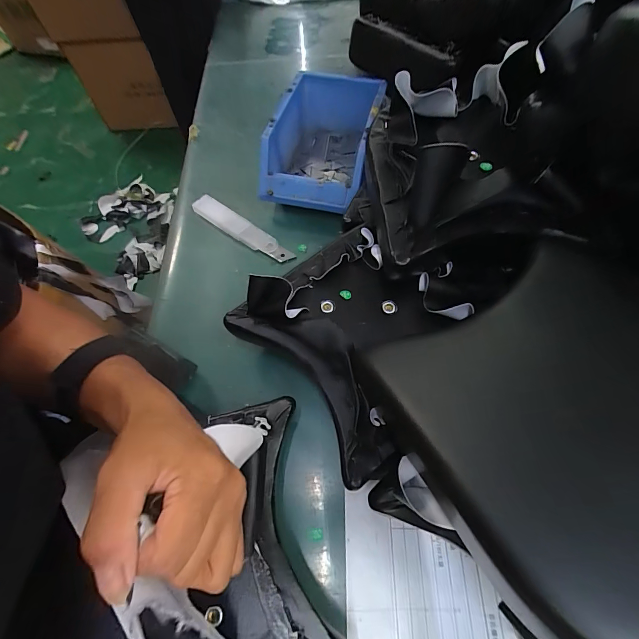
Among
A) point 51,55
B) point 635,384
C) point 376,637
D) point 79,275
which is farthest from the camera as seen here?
point 51,55

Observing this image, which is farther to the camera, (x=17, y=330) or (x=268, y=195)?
(x=268, y=195)

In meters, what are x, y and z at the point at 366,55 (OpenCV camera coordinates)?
(0.061, -0.344, 0.452)

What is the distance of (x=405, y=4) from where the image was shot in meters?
0.425

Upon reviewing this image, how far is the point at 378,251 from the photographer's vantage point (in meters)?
0.314

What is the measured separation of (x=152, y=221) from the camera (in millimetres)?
1393

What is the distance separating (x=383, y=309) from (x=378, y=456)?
0.119 metres

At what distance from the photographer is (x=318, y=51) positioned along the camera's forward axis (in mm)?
620

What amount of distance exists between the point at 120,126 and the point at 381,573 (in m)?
1.999

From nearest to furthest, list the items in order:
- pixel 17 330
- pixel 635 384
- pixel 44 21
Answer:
1. pixel 635 384
2. pixel 17 330
3. pixel 44 21

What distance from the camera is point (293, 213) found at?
1.373 feet

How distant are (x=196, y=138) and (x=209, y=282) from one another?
246 mm

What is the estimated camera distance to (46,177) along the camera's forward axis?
1573 mm

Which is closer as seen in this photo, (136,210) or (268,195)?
(268,195)

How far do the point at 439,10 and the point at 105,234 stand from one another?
1393 millimetres

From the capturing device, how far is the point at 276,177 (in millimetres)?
403

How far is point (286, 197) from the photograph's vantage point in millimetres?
409

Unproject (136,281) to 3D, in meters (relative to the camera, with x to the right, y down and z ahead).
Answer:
(-0.675, -0.141, 1.280)

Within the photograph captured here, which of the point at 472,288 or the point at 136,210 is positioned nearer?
the point at 472,288

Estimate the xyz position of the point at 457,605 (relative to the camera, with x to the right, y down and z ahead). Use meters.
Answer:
(0.098, 0.203, 0.247)

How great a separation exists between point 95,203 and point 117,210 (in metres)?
0.124

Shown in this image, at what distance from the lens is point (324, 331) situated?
27.1cm

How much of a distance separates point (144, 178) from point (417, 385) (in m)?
1.661
